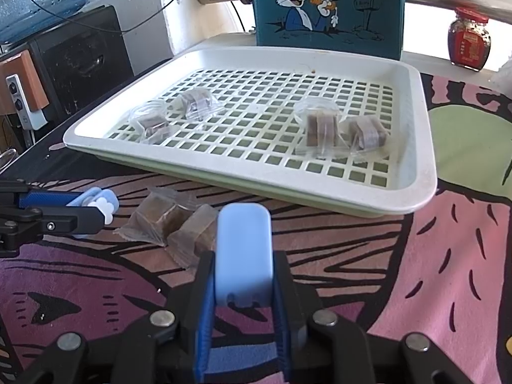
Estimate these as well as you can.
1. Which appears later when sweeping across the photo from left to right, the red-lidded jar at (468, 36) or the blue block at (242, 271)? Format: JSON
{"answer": "the red-lidded jar"}
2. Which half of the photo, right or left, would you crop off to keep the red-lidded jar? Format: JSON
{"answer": "left"}
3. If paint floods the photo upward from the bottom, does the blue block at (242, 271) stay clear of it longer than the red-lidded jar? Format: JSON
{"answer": "no"}
